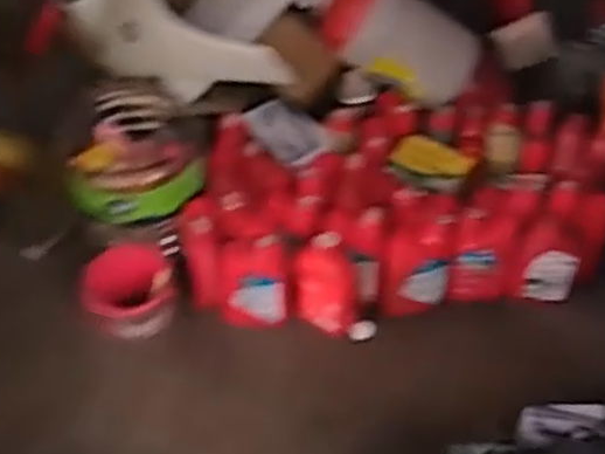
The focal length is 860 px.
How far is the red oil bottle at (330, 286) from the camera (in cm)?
150.9
